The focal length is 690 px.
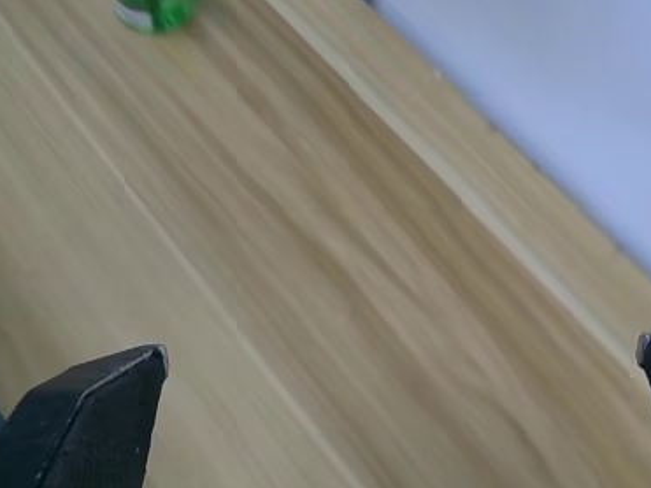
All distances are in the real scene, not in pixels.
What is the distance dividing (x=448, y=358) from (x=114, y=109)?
0.217 m

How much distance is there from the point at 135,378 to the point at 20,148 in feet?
0.989

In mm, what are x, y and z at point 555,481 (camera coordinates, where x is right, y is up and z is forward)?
(101, -104, 290)

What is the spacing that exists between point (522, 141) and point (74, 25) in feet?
0.892

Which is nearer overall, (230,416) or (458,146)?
(230,416)

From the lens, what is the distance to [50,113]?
1.205 feet

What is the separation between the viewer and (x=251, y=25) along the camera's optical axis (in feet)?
1.355

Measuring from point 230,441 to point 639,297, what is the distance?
8.54 inches

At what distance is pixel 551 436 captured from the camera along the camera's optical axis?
301mm

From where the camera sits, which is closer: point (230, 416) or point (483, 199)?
point (230, 416)

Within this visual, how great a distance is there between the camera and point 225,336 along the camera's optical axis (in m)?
0.311

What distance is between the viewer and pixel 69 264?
0.323 meters

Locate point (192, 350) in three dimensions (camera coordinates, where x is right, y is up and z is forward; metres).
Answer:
(-0.059, -0.048, 0.306)

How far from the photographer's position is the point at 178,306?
316 millimetres

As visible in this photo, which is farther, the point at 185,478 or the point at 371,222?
the point at 371,222

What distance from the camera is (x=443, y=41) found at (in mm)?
441

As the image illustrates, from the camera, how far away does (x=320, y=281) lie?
1.080ft

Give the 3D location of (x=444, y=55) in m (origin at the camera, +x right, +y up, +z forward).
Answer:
(0.077, 0.120, 0.446)

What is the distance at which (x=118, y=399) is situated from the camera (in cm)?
8.5

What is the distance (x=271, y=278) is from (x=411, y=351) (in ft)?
0.245

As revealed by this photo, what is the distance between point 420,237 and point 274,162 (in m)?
0.086
